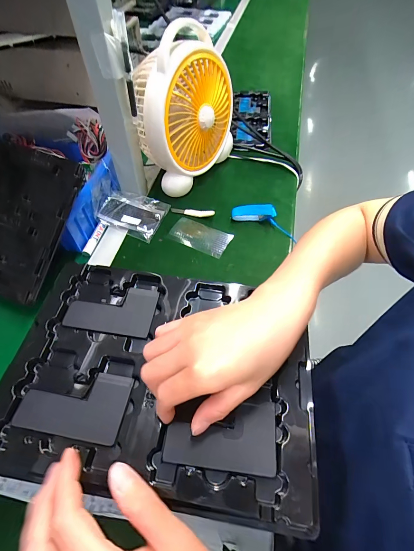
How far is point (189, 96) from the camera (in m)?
0.48
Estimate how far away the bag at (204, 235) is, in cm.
52.8
